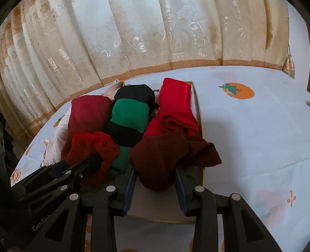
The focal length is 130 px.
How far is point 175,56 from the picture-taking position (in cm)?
39.7

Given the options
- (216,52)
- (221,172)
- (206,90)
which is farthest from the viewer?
(216,52)

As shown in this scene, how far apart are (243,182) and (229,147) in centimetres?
5.2

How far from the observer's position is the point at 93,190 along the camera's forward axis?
0.135 meters

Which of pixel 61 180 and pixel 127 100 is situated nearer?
pixel 61 180

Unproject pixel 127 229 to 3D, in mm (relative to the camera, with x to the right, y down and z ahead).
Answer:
(-30, 112, 100)

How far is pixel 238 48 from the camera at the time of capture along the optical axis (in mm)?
309

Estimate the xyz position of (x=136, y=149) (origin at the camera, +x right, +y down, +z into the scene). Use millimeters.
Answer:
(-18, 23, 121)

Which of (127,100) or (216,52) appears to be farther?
(216,52)

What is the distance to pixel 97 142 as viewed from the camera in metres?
0.134

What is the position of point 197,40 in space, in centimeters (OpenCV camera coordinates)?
(14.2, -29.0, 33.4)

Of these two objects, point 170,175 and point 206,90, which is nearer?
point 170,175

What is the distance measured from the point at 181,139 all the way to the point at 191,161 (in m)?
0.023

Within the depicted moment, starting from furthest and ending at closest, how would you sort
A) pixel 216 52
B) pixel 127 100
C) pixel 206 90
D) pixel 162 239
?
pixel 216 52 → pixel 206 90 → pixel 127 100 → pixel 162 239

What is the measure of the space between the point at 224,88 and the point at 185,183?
25.3 centimetres

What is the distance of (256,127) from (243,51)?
13.92 inches

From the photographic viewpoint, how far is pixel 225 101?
0.214m

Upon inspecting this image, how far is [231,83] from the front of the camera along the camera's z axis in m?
0.264

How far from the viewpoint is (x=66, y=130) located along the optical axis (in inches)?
6.85

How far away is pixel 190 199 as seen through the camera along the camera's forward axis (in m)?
0.070

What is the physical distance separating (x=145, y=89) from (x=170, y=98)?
38mm

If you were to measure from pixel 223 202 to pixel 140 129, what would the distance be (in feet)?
0.417

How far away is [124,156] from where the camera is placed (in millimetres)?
138
